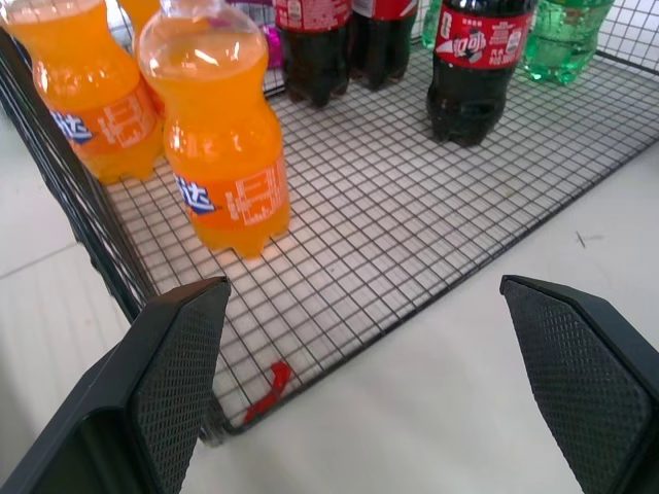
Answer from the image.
### Ranking the spot at 153,35 and the spot at 515,113 by distance from the camera, which comes out farther?
[1] the spot at 515,113
[2] the spot at 153,35
[1]

### Ranking the spot at 476,152 and the spot at 115,329 by distance from the camera, which comes out farther?
[1] the spot at 476,152
[2] the spot at 115,329
[1]

### Ranking the spot at 528,162 and the spot at 108,39 by distance from the camera, which comes out farther?
[1] the spot at 528,162
[2] the spot at 108,39
[1]

### How far away does the spot at 529,150 sit from the point where this was shot?
[1] 1146 mm
[2] 315 mm
[3] 2186 mm
[4] 601 mm
[2]

